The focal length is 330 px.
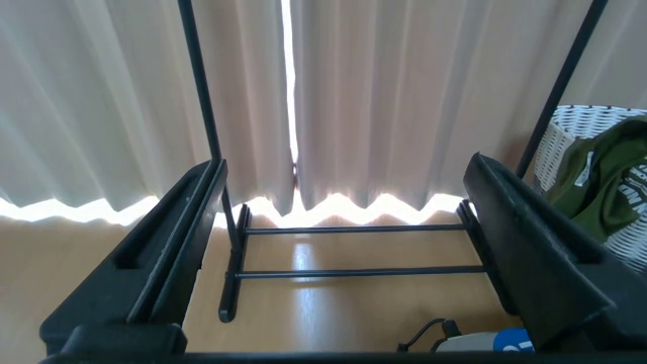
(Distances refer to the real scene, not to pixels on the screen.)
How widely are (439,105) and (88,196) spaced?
1138 millimetres

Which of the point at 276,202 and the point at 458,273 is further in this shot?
the point at 276,202

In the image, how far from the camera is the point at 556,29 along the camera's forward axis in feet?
2.586

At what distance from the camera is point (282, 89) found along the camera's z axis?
83.4 cm

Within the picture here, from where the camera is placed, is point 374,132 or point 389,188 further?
point 389,188

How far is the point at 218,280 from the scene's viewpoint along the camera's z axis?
92.6 cm

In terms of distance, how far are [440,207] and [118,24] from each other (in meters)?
1.038

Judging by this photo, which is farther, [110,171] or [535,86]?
[110,171]

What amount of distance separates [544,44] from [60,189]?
57.65 inches

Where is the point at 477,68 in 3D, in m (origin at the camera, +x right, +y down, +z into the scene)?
(0.415, -0.289, 0.857)

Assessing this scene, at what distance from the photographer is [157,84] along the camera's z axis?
2.759 feet

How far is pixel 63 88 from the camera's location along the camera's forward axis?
0.848 meters

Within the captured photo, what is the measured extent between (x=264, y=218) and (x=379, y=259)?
396mm

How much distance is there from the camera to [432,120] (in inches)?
35.68

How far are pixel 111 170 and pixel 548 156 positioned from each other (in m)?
1.189

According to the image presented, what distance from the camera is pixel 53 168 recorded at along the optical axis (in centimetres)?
101.9

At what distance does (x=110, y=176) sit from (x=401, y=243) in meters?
0.928

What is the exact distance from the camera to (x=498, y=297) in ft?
2.865

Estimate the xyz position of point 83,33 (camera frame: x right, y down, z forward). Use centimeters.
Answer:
(-55.9, -34.6, 79.0)

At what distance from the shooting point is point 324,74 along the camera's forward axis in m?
0.843

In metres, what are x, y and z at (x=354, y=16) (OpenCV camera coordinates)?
(0.083, -0.371, 0.756)
